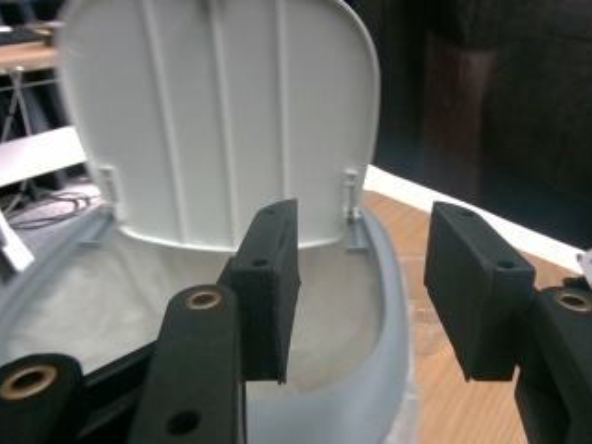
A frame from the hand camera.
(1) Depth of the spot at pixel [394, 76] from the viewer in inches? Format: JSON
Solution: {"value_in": 59.5}
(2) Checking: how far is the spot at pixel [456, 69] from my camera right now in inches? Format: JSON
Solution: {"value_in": 51.9}
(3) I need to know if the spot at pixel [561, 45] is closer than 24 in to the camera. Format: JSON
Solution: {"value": false}
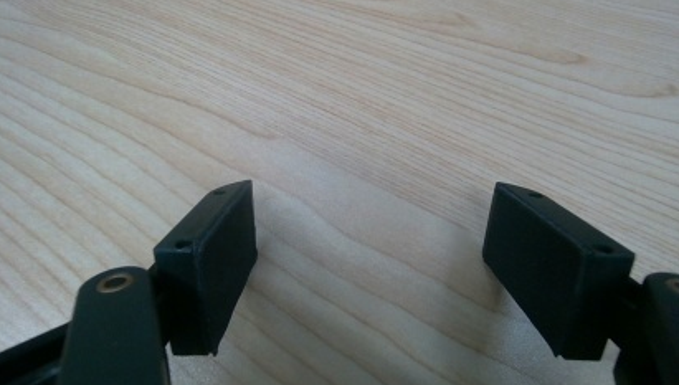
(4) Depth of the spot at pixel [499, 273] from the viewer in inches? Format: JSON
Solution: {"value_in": 3.8}
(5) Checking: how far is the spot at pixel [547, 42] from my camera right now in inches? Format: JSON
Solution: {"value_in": 5.9}
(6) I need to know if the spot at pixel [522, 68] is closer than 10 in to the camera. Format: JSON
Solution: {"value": true}
